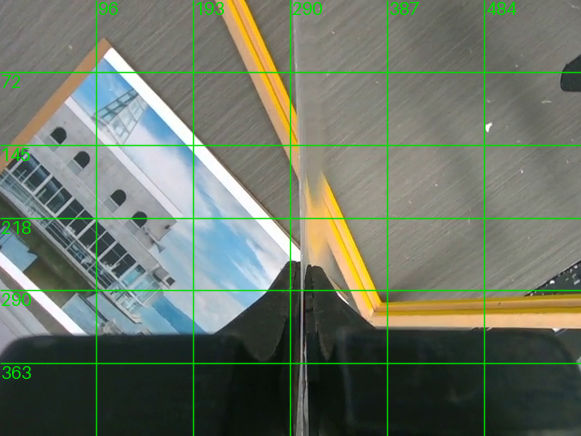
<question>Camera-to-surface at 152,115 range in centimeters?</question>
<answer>The depth is 45.1 cm.</answer>
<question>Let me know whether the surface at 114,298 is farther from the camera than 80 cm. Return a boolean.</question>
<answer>false</answer>
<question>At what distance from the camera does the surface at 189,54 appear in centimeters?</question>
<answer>43.6 cm from the camera.</answer>
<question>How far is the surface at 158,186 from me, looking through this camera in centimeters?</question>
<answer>It's about 46.6 cm away.</answer>
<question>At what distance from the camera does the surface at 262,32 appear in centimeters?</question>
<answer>Maybe 42.4 cm.</answer>
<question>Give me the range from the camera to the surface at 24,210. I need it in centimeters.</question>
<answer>48.7 cm from the camera.</answer>
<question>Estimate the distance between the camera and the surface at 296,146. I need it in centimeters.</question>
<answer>I'd say 43.8 cm.</answer>
